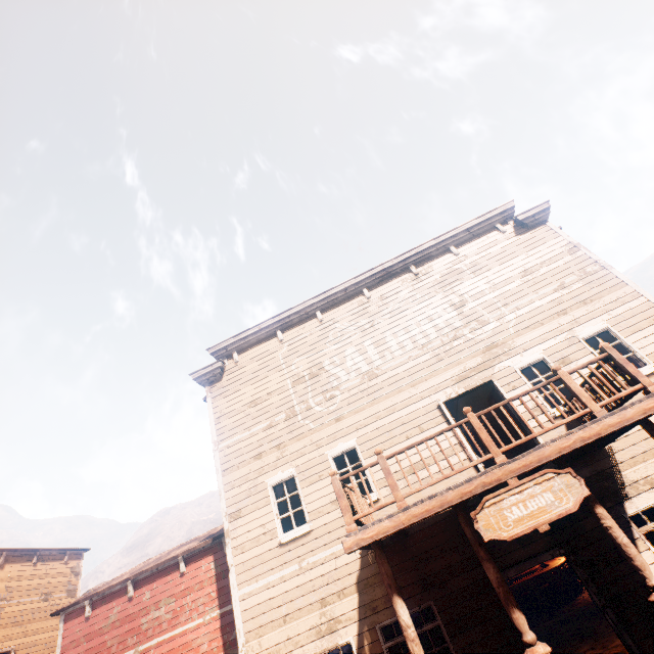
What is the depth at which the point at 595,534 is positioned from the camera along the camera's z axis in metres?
7.16

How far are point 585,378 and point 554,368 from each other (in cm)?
50

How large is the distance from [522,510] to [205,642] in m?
11.4

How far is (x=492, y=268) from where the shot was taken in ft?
37.9

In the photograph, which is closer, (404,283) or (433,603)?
(433,603)

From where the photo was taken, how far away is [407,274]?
41.1 ft

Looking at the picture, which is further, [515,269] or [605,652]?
[515,269]

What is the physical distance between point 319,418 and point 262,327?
4.36 metres

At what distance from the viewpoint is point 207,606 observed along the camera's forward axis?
11.1m

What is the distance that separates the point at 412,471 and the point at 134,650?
37.4ft

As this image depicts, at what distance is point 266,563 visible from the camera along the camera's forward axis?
8680mm

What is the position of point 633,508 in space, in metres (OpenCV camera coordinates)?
(6.75, 4.00, 7.21)

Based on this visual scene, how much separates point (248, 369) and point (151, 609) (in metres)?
8.99

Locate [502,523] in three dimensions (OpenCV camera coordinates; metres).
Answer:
(2.76, 3.10, 5.15)

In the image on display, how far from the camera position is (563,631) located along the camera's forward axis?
10031 millimetres

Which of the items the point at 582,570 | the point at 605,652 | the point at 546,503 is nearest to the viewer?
the point at 546,503

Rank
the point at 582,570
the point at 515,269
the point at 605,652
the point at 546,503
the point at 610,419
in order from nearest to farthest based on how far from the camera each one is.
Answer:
the point at 546,503
the point at 610,419
the point at 582,570
the point at 605,652
the point at 515,269

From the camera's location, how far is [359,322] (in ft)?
39.3

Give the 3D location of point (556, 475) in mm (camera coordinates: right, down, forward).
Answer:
(3700, 2398, 5273)

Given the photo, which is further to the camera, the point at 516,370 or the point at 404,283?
the point at 404,283

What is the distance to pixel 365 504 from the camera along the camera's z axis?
26.9 feet

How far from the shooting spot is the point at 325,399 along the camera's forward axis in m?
10.7

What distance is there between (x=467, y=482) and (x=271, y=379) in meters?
7.60
